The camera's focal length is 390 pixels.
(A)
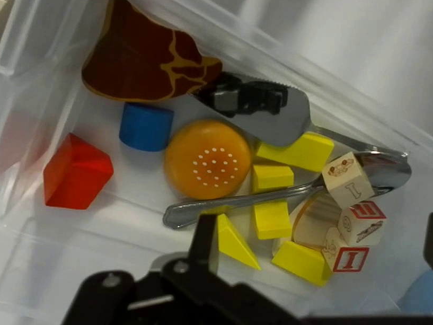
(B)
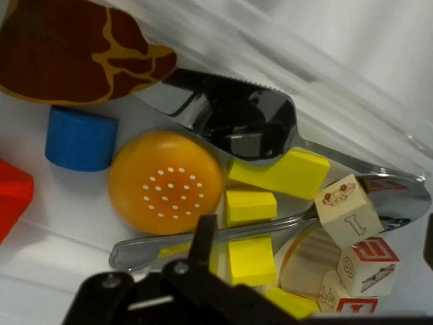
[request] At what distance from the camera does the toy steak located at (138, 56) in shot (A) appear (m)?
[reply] Approximately 0.260 m
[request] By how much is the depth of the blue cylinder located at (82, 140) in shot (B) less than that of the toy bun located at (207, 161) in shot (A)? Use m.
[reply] 0.089 m
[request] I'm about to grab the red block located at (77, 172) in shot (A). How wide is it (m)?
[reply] Approximately 0.043 m
